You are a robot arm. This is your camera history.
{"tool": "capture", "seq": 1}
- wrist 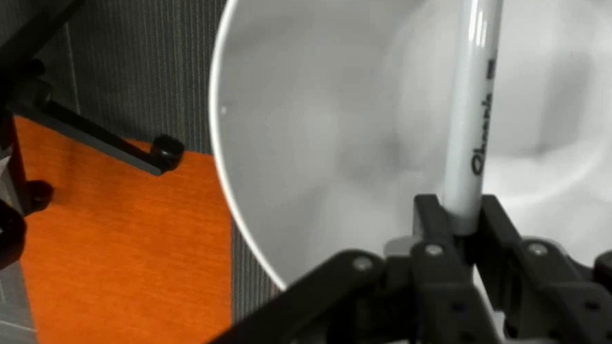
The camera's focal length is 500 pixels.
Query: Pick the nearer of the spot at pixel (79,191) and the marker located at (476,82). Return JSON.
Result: {"answer": "marker located at (476,82)"}
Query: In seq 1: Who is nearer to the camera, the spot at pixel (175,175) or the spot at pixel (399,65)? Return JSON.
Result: {"answer": "spot at pixel (399,65)"}
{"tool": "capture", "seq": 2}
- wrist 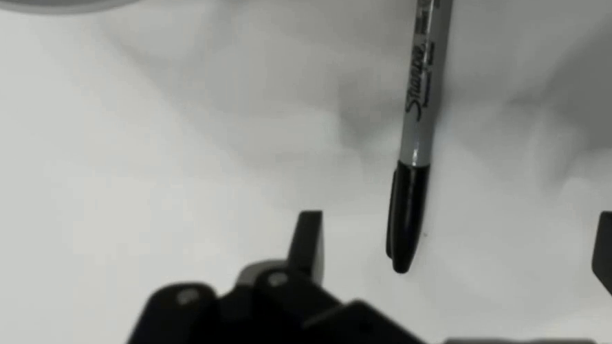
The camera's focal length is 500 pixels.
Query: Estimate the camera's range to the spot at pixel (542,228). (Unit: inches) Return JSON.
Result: {"answer_in": 7.7}
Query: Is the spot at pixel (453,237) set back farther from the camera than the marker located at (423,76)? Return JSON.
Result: {"answer": true}
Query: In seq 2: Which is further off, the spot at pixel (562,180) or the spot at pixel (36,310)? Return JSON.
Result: {"answer": "spot at pixel (36,310)"}
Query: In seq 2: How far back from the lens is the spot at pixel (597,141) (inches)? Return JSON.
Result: {"answer_in": 6.9}
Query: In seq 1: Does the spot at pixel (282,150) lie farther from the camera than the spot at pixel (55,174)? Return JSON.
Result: {"answer": false}
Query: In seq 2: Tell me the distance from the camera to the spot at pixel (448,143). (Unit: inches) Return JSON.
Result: {"answer_in": 7.6}
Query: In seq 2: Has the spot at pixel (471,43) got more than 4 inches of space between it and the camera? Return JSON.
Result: {"answer": true}
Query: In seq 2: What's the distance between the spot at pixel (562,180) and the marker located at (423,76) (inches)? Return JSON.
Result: {"answer_in": 2.7}
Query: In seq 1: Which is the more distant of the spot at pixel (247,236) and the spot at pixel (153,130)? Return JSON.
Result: {"answer": "spot at pixel (153,130)"}
